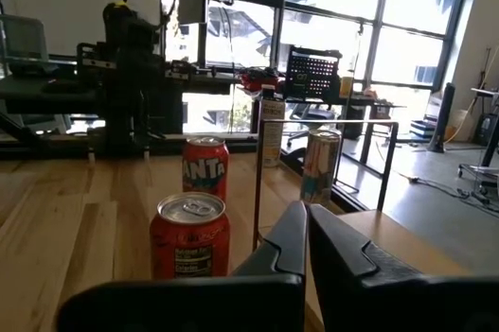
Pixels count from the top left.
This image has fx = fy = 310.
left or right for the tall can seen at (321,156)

Right, I think.

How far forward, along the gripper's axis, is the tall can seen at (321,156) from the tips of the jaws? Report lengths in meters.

Roughly 0.372 metres.

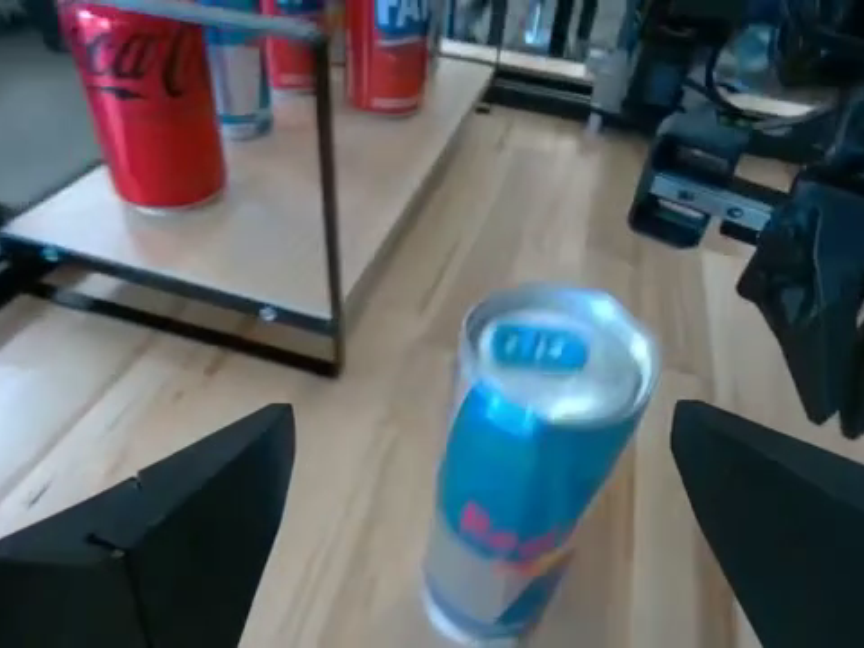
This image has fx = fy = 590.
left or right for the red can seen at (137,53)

Left, I think.

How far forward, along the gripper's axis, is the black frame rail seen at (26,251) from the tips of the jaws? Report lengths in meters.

Roughly 0.216 metres.

